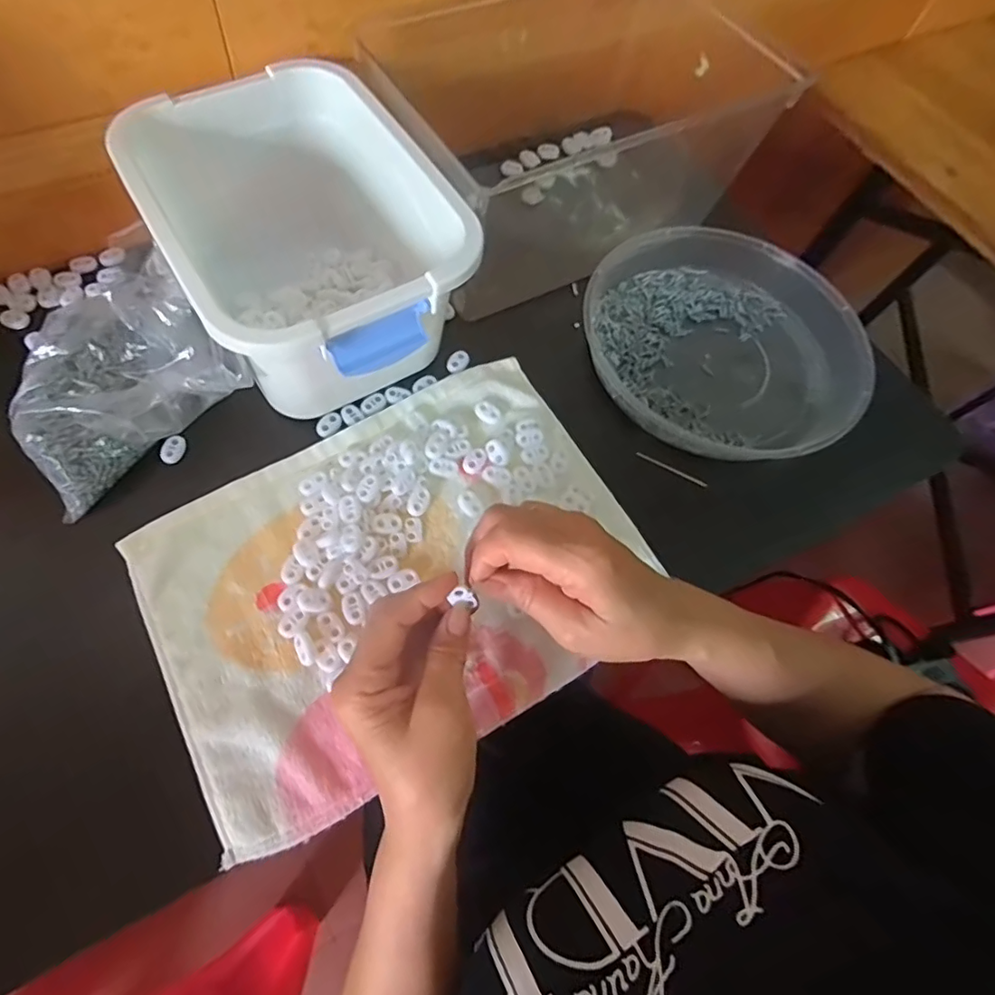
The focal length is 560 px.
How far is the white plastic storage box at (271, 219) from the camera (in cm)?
42.7
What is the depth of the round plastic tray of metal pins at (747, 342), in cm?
46.9
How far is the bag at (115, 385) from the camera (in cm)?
40.0
